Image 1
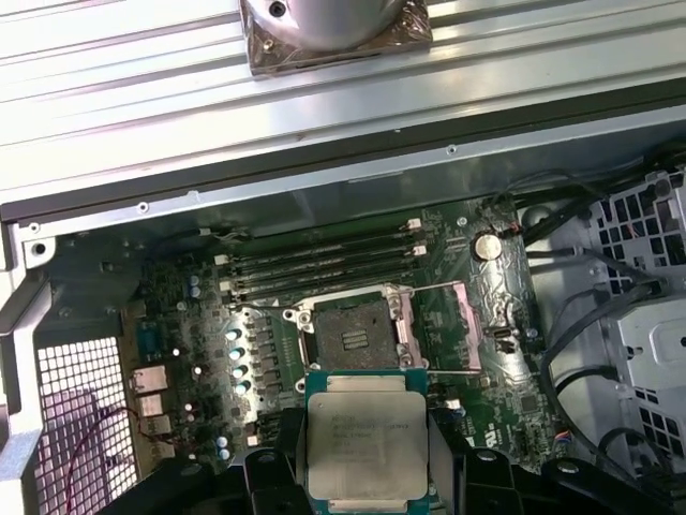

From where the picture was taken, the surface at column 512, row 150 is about 190 mm away.
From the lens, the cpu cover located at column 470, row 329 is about 326 mm away.
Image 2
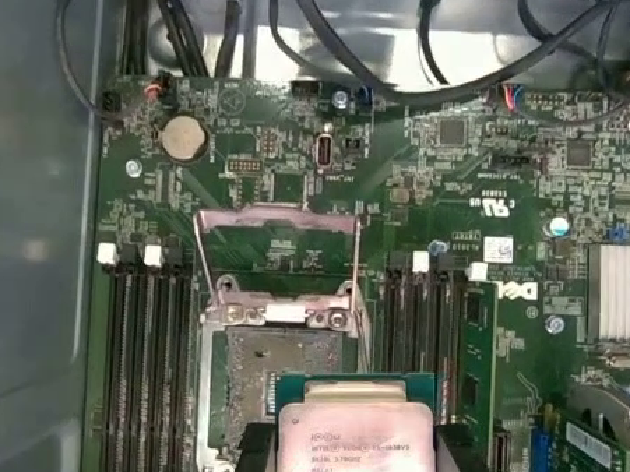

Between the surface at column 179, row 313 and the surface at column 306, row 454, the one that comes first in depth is the surface at column 306, row 454.
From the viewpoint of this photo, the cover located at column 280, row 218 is 253 mm away.
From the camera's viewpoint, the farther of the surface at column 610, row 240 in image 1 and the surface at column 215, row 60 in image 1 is the surface at column 215, row 60 in image 1.
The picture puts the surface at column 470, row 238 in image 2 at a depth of 250 mm.
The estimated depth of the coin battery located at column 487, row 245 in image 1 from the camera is 326 mm.
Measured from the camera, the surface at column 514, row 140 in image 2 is 251 mm away.
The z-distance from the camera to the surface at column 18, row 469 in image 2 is 209 mm.
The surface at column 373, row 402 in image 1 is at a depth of 155 mm.
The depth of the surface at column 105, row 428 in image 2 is 248 mm.
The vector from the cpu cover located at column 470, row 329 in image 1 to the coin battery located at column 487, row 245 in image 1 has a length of 66 mm.
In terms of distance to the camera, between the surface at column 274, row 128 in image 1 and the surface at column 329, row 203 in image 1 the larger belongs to the surface at column 274, row 128 in image 1.
